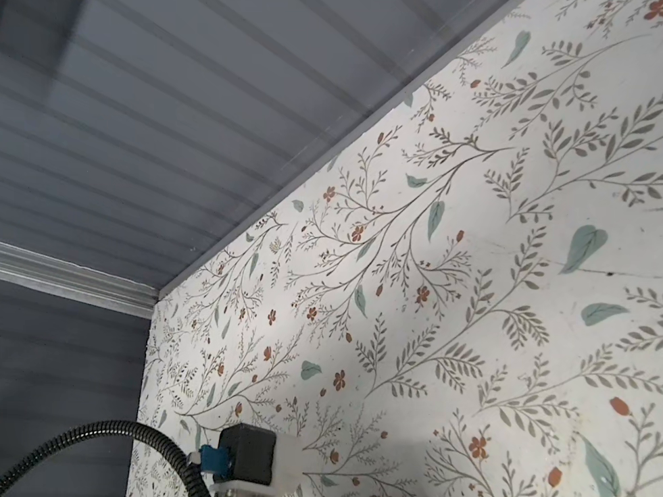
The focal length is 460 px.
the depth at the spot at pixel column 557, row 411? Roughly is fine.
26 cm
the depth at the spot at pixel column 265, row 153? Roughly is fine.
58 cm
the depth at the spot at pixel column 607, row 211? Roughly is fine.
28 cm
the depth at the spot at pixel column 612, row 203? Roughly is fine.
28 cm
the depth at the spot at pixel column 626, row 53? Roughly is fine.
30 cm
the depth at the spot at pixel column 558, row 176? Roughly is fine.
31 cm
